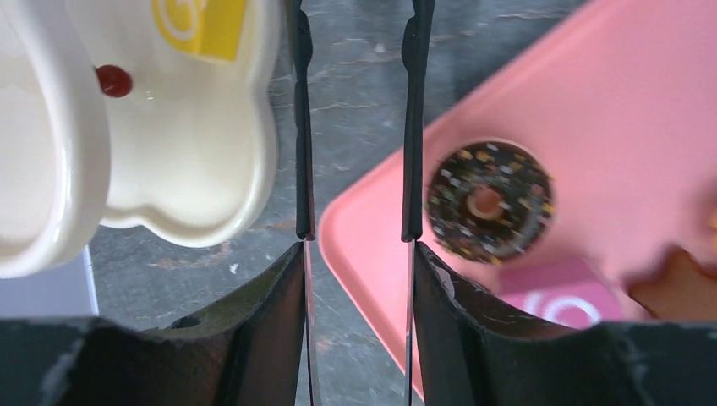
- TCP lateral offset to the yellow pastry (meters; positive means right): -0.098
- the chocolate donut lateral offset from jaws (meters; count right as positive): 0.068
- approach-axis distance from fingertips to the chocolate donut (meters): 0.042
